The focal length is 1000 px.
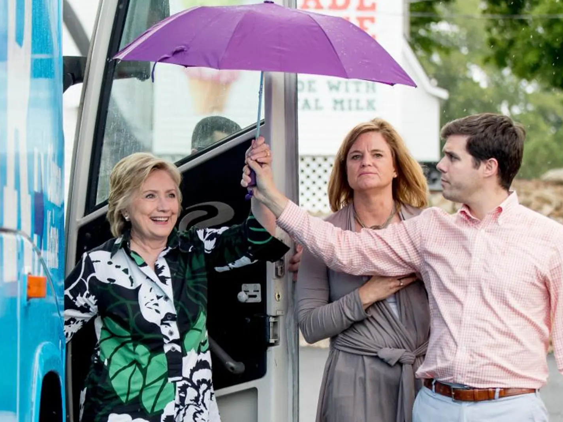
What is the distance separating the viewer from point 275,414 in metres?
3.72

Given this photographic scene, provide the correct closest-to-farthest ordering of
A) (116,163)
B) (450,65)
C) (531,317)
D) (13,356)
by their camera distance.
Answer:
(13,356)
(531,317)
(116,163)
(450,65)

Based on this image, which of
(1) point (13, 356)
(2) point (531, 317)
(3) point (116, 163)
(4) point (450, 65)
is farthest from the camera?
(4) point (450, 65)

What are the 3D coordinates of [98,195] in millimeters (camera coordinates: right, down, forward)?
(-777, -64, 4217)

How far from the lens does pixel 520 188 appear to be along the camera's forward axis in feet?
53.8

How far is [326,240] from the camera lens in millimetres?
3416

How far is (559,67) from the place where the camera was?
1821 centimetres

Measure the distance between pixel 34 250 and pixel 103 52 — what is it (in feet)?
6.85

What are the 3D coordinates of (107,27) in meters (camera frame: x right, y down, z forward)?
(-0.75, -0.79, 4.28)

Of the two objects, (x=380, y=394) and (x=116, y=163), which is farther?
(x=116, y=163)

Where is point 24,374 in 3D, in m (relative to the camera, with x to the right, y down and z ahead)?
(-0.57, 0.36, 2.20)

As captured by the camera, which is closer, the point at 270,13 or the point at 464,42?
the point at 270,13

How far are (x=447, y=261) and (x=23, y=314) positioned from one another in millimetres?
1537

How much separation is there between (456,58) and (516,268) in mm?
51900

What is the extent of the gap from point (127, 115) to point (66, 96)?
6.05 feet

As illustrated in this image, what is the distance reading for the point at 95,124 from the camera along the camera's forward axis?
425 cm

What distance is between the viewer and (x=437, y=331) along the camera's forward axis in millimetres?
3250

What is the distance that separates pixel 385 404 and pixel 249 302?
2.29 ft

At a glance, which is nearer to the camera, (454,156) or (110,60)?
(454,156)

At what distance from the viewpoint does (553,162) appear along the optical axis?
170 ft

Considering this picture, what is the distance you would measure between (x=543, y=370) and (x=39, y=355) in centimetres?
160

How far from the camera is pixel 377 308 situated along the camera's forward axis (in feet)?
11.5

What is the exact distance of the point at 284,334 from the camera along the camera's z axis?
373 centimetres
